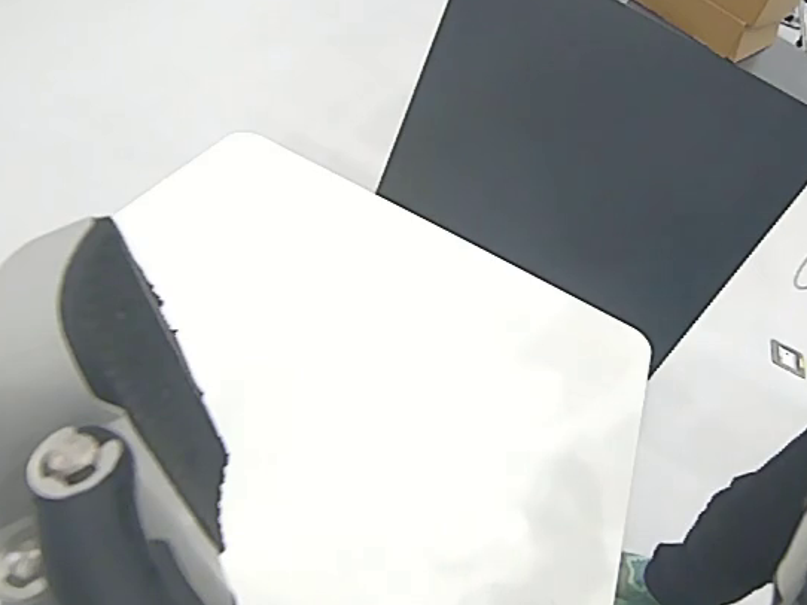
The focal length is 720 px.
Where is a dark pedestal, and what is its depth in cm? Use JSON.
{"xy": [572, 136], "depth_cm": 132.0}
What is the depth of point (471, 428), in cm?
69.7
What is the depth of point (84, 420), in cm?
8.0
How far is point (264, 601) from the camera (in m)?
0.511
